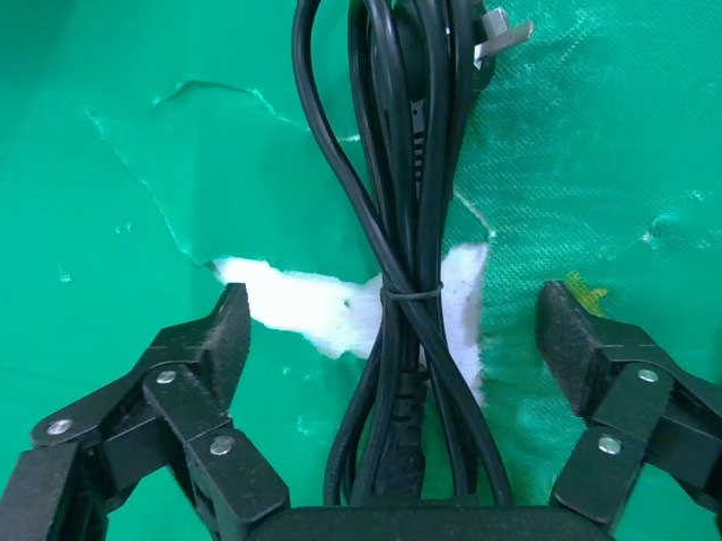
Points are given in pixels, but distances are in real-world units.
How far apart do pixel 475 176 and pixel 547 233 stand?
3.0 cm

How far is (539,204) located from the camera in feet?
0.521

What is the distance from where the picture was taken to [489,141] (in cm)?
15.8

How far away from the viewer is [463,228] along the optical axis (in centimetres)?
16.5

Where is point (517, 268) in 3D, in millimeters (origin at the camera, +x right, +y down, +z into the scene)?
(52, -1, 164)

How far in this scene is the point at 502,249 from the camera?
0.537 ft

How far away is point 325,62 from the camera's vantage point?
15.9 cm

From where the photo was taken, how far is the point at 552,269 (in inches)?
6.39

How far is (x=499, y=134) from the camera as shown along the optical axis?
0.516 ft

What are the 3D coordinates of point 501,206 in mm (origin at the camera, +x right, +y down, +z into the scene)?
(46, -21, 161)

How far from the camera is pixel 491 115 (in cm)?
15.7

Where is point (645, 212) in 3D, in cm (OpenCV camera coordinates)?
(9.0, -1.8, 15.3)

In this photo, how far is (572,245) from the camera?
0.522ft
